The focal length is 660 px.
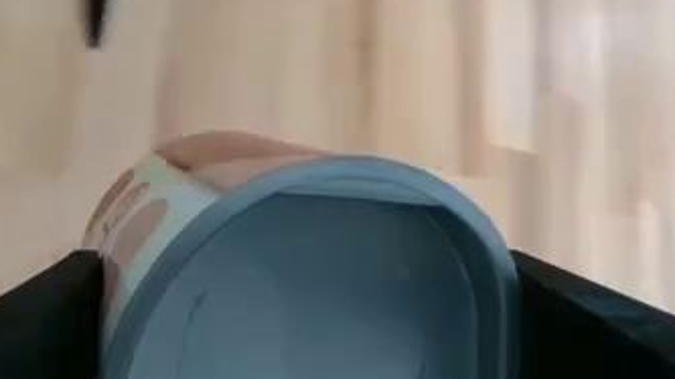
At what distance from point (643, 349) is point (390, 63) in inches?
14.74

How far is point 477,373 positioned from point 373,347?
1.7 centimetres

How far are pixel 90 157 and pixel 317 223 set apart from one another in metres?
0.27

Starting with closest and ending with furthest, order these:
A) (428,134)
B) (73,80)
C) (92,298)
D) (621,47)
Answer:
(92,298) < (73,80) < (428,134) < (621,47)

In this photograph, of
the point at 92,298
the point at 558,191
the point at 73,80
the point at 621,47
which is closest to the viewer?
the point at 92,298

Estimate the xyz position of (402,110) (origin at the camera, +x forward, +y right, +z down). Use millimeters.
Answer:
(436, 40, -52)

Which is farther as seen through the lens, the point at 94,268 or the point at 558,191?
the point at 558,191

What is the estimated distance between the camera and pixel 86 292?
9.0cm

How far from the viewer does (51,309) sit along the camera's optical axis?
8.0cm

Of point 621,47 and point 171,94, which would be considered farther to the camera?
point 621,47

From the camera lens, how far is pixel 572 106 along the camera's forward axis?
506 millimetres

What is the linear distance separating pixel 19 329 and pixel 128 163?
0.936 feet

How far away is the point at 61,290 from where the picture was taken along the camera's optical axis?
0.279 feet

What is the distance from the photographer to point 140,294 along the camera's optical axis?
0.08 metres

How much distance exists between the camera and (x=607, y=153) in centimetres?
51.4

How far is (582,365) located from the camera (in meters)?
0.09

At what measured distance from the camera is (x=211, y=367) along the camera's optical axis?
9.8 cm

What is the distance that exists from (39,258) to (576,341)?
29.1 centimetres

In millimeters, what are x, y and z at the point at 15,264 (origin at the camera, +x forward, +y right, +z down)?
(310, -161, 38)

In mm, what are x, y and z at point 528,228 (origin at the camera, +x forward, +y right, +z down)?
(466, 126, 25)

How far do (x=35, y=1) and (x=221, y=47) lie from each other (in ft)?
0.35

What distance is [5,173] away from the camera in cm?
31.4

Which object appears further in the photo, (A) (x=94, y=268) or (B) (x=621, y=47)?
(B) (x=621, y=47)
